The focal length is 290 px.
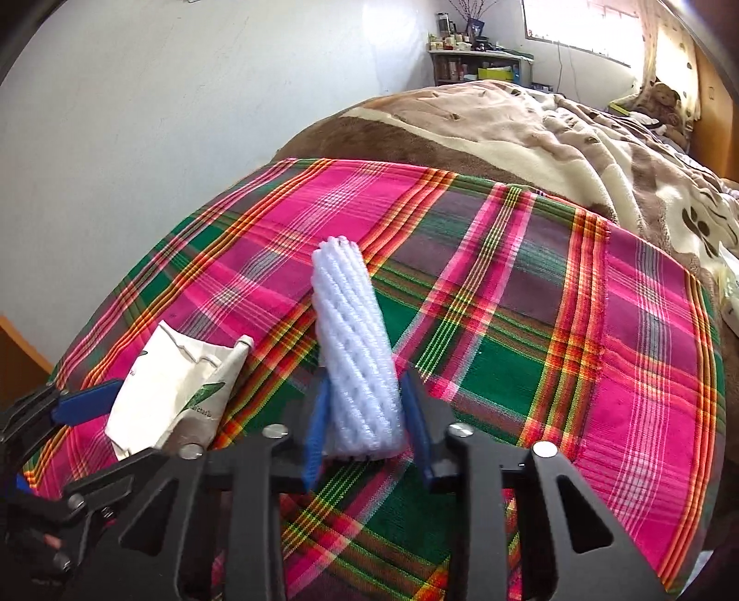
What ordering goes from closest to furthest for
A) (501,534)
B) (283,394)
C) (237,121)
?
(501,534), (283,394), (237,121)

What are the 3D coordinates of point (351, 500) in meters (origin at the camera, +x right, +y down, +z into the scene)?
(-0.005, 0.079, 0.097)

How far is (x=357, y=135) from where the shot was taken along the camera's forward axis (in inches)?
16.98

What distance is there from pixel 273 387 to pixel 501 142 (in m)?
0.526

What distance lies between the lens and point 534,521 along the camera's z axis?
0.045 metres

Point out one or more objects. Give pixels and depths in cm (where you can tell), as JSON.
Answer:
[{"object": "white foam net sleeve", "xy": [354, 352]}, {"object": "plaid cloth", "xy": [578, 324], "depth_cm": 12.5}]

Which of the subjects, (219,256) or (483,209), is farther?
(219,256)

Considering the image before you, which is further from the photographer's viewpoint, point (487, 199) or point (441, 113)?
point (441, 113)

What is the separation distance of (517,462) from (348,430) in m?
0.060

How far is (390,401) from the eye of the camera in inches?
4.12

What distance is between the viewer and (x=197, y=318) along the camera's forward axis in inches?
7.02

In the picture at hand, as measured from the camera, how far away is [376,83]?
128.8 cm

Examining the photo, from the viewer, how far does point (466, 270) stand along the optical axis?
0.164m

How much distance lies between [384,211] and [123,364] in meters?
0.247

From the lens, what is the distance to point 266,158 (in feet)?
3.595

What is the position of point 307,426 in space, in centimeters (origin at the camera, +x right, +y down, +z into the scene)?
(-1.7, 3.6, 8.0)

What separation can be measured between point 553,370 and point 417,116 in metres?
0.517

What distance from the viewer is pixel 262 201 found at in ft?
0.873
